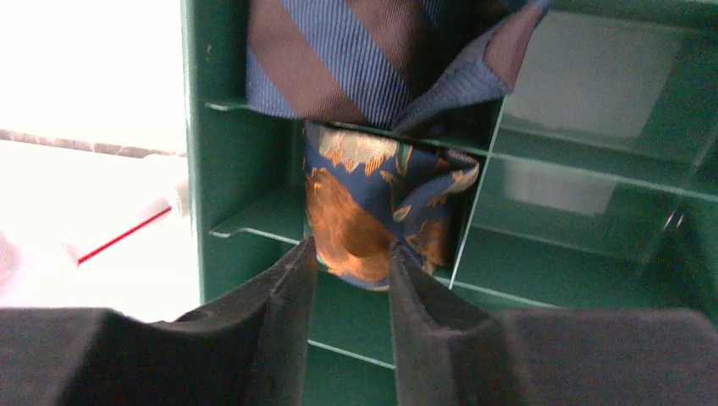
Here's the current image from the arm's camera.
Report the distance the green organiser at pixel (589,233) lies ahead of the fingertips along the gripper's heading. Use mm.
36 millimeters
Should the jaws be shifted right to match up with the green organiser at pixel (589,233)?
yes
